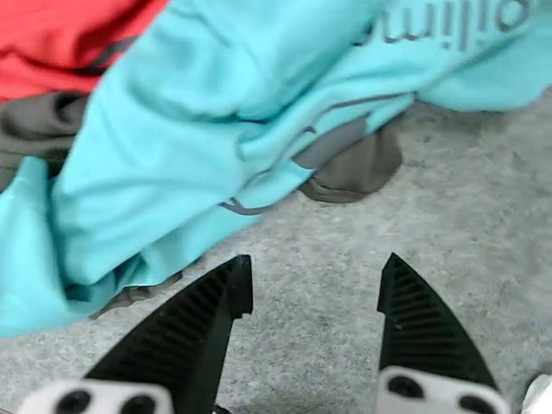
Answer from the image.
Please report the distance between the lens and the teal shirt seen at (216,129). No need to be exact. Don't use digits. Six inches
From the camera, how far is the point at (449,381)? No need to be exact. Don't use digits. Three inches
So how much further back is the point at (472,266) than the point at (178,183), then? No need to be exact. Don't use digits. Three inches
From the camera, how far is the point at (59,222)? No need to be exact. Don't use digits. Six inches
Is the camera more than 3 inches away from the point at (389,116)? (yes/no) Yes
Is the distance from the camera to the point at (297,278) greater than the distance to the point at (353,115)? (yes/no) Yes
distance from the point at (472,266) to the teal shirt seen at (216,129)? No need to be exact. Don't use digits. Seven inches
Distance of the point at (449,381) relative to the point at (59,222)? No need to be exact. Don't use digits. Five inches
